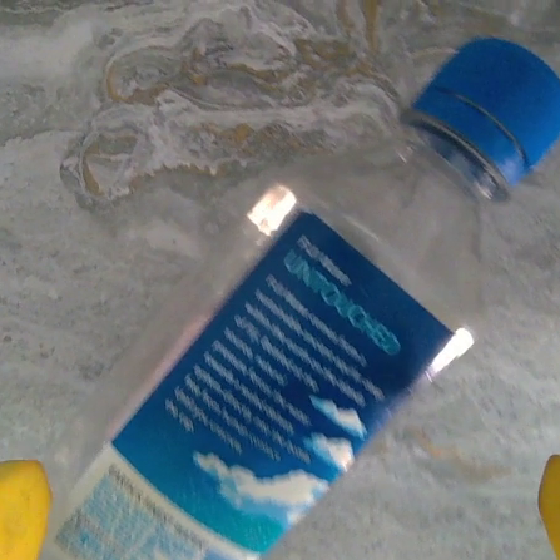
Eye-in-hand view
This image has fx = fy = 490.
[request] In the camera on the hand, the blue-labelled bottle at (335, 297) is how much up or down from the gripper center line?
[reply] Up: 3.3 centimetres.
[request] sideways move needed to align with the blue-labelled bottle at (335, 297)?
[reply] Right: 0.8 centimetres.
[request] If we only count the gripper's forward direction, how far is the blue-labelled bottle at (335, 297) from the fingertips?
[reply] ~1.3 centimetres.
